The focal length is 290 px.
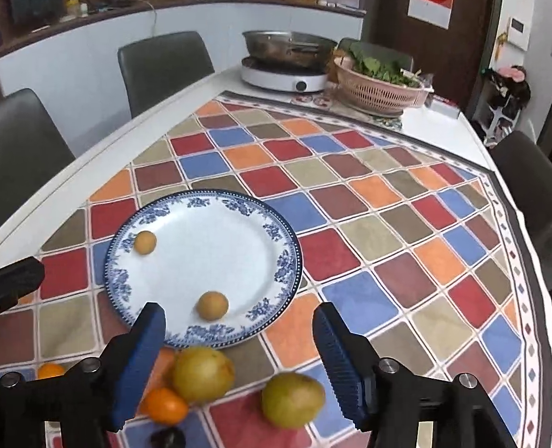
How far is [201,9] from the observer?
4.281ft

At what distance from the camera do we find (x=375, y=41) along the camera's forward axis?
1799mm

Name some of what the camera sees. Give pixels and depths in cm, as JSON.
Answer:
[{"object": "dark little fruit", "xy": [168, 442], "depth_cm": 16.4}]

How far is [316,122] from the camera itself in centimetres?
61.0

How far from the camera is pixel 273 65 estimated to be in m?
0.697

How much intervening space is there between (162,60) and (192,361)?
90.6 cm

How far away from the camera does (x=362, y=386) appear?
0.238 ft

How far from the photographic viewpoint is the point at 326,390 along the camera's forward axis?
0.230 metres

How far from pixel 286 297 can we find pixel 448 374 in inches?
7.87

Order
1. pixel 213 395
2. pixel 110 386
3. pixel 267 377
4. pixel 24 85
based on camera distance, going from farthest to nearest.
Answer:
pixel 24 85 → pixel 267 377 → pixel 213 395 → pixel 110 386

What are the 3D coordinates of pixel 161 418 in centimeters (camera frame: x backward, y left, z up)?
(-17.8, 8.4, -15.2)

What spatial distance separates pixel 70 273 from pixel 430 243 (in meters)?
0.473

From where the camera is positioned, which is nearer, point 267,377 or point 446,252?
point 267,377

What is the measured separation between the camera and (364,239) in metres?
0.370

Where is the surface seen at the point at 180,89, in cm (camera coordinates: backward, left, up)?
(-85.2, 30.2, 44.5)

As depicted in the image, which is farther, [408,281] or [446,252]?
[446,252]

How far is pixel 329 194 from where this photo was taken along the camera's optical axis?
0.430 metres

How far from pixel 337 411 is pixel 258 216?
0.789 ft
